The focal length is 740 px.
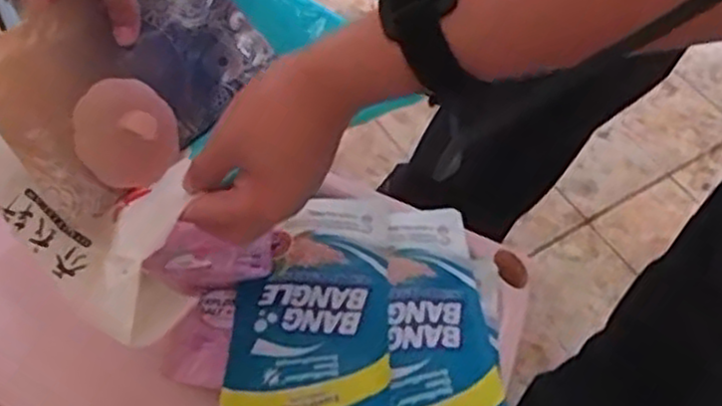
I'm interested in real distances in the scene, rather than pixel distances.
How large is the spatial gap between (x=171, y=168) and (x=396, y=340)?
8.05 inches

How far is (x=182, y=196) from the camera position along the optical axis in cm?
44.0

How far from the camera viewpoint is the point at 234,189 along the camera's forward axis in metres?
0.407

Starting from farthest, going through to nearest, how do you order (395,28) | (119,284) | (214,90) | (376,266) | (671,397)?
1. (671,397)
2. (376,266)
3. (214,90)
4. (119,284)
5. (395,28)

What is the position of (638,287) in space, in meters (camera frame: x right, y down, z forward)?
(0.210, 0.063, 0.627)

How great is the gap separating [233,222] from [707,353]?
0.388m

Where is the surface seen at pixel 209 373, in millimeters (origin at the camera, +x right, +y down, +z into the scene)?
(-112, 125, 537)

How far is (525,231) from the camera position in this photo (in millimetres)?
998

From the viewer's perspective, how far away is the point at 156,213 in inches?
17.29

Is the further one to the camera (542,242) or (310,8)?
(542,242)

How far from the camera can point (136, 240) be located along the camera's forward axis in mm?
435

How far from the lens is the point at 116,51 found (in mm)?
467

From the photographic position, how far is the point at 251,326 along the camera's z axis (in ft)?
1.783

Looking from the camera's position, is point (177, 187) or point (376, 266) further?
point (376, 266)

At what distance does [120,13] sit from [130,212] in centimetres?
13.1

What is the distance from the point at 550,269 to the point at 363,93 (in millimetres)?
680

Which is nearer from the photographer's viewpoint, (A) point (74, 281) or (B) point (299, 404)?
(A) point (74, 281)

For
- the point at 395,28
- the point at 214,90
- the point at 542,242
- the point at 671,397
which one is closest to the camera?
the point at 395,28

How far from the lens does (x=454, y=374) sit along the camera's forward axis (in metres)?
0.535

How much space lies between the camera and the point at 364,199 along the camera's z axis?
61.2 cm

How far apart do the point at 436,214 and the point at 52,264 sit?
30.4 cm

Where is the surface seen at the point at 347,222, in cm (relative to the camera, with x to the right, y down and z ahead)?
(-1.3, 1.5, 59.9)

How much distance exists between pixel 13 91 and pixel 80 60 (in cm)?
4.8
